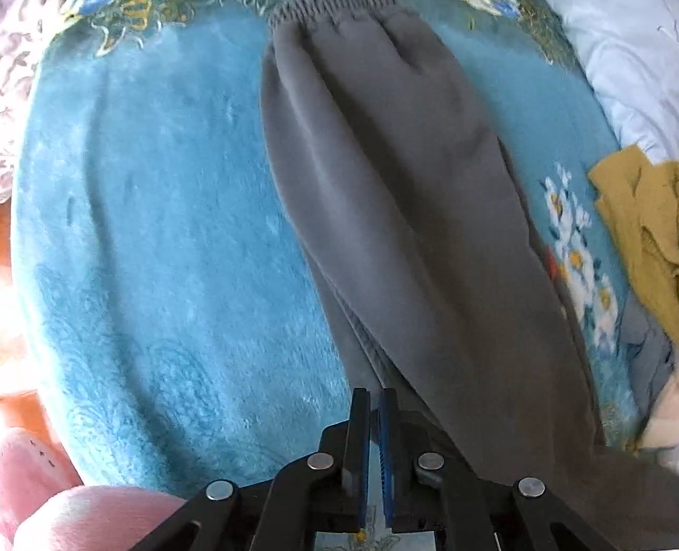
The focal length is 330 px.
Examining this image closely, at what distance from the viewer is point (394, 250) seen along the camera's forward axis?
0.532ft

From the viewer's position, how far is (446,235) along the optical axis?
0.669 ft

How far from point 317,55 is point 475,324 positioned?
0.715 feet

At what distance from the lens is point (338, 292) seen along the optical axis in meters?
0.169

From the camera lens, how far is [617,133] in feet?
1.104

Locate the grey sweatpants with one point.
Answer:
(390, 204)

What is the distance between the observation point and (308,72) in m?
0.175

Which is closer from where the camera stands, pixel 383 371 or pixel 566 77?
pixel 383 371

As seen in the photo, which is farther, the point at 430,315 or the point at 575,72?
the point at 575,72

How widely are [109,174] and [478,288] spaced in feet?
0.849

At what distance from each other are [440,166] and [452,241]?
2.14 inches

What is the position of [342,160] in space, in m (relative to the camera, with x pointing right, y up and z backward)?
(0.001, 0.061, -0.164)

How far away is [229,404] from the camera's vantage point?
169 millimetres

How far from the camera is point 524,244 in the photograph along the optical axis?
0.737ft

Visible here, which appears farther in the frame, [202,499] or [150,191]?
[150,191]

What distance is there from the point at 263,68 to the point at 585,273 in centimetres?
35.7

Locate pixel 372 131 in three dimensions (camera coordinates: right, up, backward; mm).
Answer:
(20, 96, -197)

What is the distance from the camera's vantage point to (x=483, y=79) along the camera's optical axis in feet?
0.896
